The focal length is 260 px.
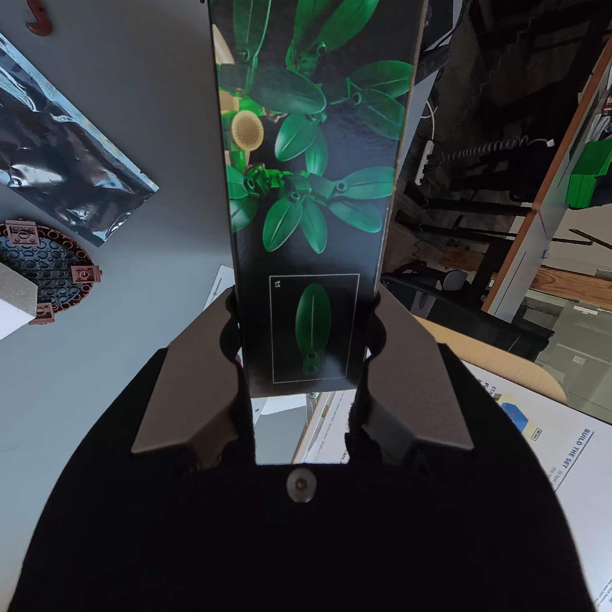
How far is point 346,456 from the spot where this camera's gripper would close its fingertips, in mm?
294

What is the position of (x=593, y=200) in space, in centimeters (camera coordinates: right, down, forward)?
(170.1, -62.1, 151.8)

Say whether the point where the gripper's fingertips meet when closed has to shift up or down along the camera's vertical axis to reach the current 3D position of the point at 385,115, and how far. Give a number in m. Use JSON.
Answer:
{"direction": "up", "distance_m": 0.047}

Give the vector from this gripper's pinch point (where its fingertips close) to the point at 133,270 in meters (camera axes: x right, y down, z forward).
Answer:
(-0.180, -0.025, 0.118)

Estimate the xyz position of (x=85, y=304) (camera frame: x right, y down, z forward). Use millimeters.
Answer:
(-219, -1, 255)

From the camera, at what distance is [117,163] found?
0.757 ft

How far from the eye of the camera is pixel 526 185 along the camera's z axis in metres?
1.356

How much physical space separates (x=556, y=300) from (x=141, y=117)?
415.7 cm

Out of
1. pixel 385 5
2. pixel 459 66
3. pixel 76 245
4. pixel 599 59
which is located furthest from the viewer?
pixel 459 66

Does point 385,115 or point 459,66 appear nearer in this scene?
point 385,115

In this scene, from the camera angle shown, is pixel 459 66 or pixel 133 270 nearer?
pixel 133 270

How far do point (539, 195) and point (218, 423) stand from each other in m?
1.637

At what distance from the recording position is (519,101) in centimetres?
177.8

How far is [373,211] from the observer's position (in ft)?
0.309

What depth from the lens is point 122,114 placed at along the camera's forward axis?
0.731ft

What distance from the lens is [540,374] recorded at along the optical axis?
0.260m

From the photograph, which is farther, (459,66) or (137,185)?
(459,66)

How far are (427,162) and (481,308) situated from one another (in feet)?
3.251

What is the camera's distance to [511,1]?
1569 mm

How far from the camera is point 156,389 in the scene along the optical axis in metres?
0.074

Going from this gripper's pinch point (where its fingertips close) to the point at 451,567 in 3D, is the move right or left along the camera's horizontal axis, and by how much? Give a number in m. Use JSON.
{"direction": "right", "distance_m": 0.025}

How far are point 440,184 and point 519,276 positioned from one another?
97.5 centimetres

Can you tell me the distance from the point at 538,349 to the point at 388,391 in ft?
3.257

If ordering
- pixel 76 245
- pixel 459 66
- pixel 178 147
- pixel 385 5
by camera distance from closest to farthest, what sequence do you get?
pixel 385 5 < pixel 76 245 < pixel 178 147 < pixel 459 66

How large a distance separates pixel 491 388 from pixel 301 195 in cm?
30.1

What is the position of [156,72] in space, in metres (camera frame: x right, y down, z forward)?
(-0.132, -0.206, 0.227)

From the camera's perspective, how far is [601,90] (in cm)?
112.6
